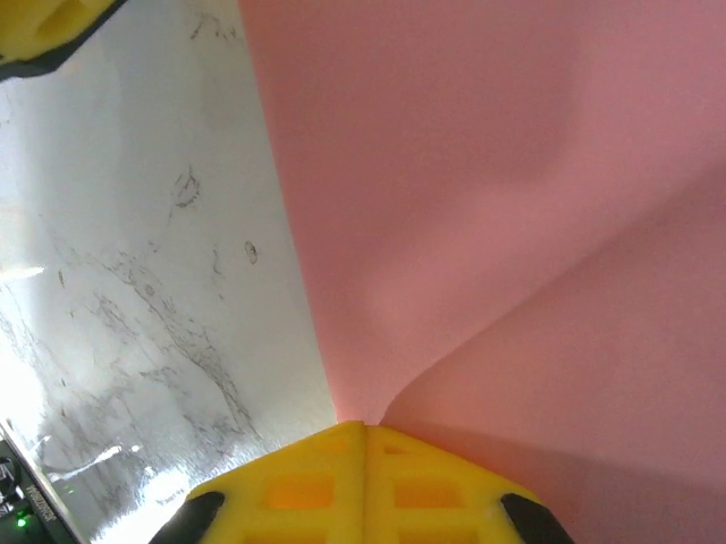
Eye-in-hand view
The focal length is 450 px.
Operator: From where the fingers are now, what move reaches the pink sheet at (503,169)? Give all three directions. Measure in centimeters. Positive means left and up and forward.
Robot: [-1.9, 5.9, -0.8]
